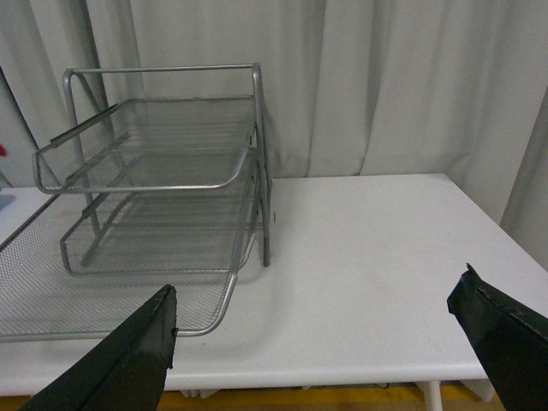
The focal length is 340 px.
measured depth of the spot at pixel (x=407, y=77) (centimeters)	61.5
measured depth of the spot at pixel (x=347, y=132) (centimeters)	67.7
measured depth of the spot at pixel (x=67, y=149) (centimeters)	45.9
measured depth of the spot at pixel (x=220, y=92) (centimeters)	62.2
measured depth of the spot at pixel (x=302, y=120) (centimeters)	66.6
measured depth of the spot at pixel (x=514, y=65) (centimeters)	58.4
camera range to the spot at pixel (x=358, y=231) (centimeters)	57.4
